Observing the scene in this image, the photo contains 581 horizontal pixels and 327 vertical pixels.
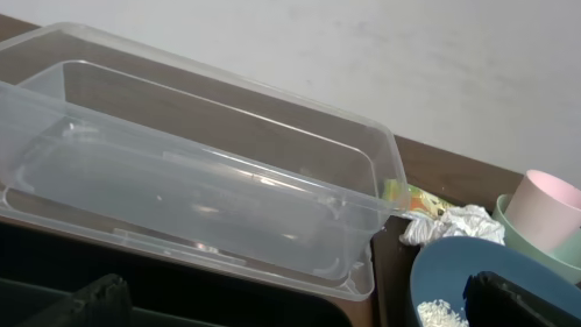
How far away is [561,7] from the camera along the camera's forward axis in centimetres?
52.1

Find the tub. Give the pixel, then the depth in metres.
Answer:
(178, 171), 0.266 metres

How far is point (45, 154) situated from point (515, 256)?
0.400m

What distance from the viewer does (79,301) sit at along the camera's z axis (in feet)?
0.243

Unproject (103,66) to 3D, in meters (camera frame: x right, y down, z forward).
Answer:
(-0.181, -0.093, 0.365)

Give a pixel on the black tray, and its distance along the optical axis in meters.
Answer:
(212, 298), 0.251 meters

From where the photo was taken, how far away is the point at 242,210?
0.282 metres

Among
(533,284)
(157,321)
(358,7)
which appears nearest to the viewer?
(157,321)

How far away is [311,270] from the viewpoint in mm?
314

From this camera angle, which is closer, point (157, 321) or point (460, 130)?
point (157, 321)

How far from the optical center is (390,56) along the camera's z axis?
0.567 metres

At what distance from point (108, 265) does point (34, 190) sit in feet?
0.340

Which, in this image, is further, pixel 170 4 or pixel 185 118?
pixel 170 4

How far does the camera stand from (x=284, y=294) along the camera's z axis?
25.0cm

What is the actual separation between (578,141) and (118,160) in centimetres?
70.3

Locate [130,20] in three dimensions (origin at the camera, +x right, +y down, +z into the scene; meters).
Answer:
(-0.236, -0.212, 0.559)

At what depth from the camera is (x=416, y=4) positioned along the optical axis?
1.733 feet

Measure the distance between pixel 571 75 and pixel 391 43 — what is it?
28.4cm

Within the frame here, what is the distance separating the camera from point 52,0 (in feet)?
1.806
